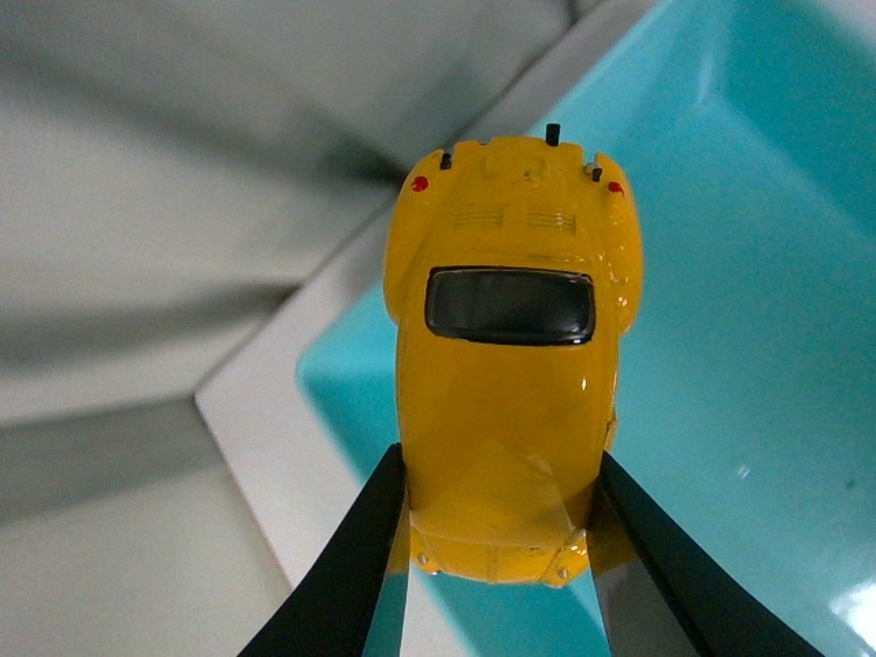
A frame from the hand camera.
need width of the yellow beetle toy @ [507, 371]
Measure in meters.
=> Approximately 0.036 m.
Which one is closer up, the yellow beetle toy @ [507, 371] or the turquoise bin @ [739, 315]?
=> The yellow beetle toy.
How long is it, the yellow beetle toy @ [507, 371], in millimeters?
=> Approximately 79 mm.
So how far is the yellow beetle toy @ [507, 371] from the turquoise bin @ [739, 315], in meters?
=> Approximately 0.224 m.
